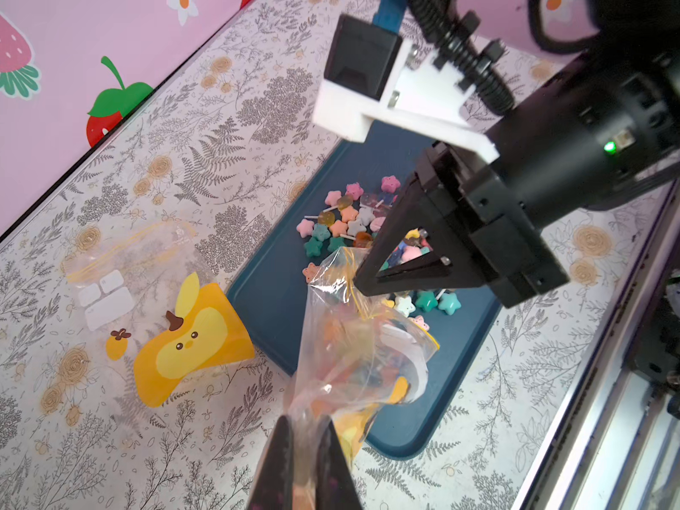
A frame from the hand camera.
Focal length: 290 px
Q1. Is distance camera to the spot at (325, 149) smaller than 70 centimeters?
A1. yes

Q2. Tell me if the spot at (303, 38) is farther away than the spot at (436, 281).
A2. yes

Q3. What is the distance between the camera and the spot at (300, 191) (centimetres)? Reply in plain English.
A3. Relative to the camera, the spot at (300, 191) sits at a depth of 40.3 centimeters.

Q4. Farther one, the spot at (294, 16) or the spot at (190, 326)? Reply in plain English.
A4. In terms of distance to the camera, between the spot at (294, 16) and the spot at (190, 326) the larger belongs to the spot at (294, 16).

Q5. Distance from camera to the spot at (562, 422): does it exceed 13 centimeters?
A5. yes

